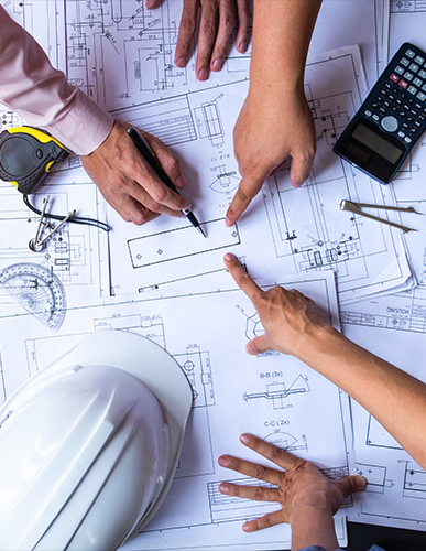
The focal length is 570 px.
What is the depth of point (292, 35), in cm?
51.0
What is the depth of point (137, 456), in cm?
51.3
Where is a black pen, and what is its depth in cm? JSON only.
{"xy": [160, 171], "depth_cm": 58.6}
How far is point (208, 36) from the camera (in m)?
0.618
